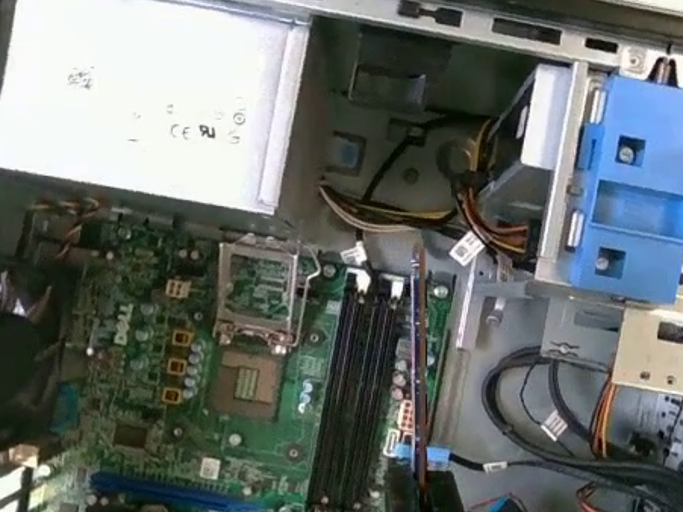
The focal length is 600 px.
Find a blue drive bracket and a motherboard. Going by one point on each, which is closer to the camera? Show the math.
Blue drive bracket: pixel (639, 159), depth ≈ 22.7 cm
Motherboard: pixel (235, 406), depth ≈ 37.7 cm
Comparison: 22.7 < 37.7
Closer: blue drive bracket
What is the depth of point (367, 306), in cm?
37.3
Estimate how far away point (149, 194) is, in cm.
24.3
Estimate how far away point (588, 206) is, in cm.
22.7
